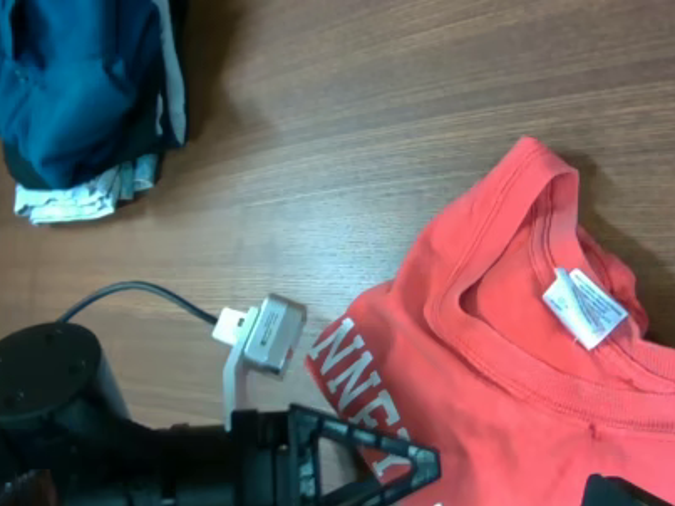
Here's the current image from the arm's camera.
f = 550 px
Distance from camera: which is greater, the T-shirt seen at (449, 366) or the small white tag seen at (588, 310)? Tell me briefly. Farther: the T-shirt
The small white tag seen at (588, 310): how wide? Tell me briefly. Close to 24mm.
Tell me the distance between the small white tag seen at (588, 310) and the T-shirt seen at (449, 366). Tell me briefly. Estimated: 79mm.
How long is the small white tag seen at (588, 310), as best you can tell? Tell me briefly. 36mm end to end.
